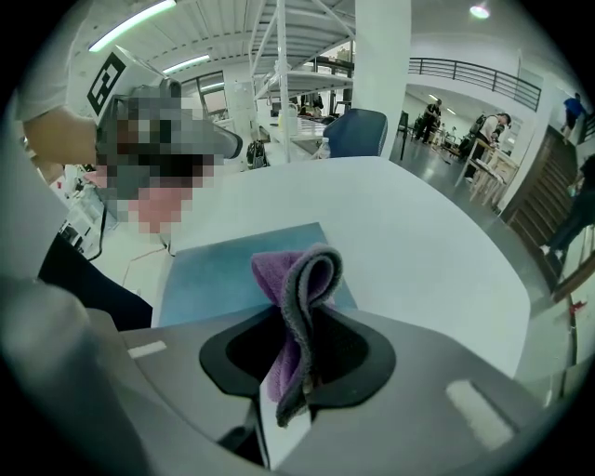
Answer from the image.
Depth to the surface at column 215, row 312, please. Tell me briefly.
Answer:
About 11.8 cm from the camera.
Depth to the surface at column 239, row 292, please. Tell me briefly.
Answer:
About 13.3 cm from the camera.
Depth to the surface at column 289, row 199, please. Tell me briefly.
Answer:
About 24.7 cm from the camera.
Depth to the surface at column 393, row 233, please. Tell me briefly.
Answer:
About 18.7 cm from the camera.
Depth to the surface at column 365, row 292, please. Tell me briefly.
Answer:
About 13.3 cm from the camera.
Depth to the surface at column 244, row 125, please. Tell me briefly.
Answer:
About 367.3 cm from the camera.
distance camera the surface at column 317, row 255
Tell me briefly.
Answer:
It's roughly 9.9 cm from the lens.
